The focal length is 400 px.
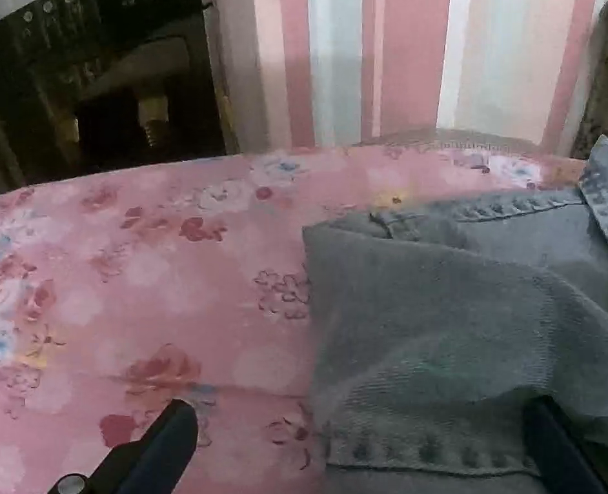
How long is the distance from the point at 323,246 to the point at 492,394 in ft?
0.306

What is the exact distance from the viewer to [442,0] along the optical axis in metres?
0.562

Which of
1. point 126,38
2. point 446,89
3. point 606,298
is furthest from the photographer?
point 446,89

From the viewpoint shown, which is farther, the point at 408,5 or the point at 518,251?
the point at 408,5

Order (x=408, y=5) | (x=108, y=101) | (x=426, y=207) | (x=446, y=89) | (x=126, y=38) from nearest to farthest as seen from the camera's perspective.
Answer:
(x=426, y=207) → (x=126, y=38) → (x=108, y=101) → (x=408, y=5) → (x=446, y=89)

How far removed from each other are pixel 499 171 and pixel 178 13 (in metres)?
0.332

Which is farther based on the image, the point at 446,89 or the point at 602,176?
the point at 446,89

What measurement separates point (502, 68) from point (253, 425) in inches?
29.42

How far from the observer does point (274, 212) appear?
22.9 cm

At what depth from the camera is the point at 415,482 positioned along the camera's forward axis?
3.59 inches

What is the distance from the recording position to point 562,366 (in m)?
0.093

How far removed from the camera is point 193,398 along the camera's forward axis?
0.479 ft

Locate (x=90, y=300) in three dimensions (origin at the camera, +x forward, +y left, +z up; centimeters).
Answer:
(19.2, 11.6, -2.5)

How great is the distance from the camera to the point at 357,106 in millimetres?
724

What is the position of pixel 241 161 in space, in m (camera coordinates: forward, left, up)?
(0.278, 0.045, 0.061)

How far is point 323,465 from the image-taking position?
0.122m

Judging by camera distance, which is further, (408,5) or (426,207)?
(408,5)

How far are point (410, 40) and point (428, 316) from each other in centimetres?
65.4

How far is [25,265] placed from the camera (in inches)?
8.75

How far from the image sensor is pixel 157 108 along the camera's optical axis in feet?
1.472

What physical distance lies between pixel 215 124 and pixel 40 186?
0.212 meters

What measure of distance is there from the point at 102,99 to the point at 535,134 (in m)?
0.784

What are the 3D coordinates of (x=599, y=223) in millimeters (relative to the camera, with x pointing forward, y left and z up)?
(170, -156, 17)
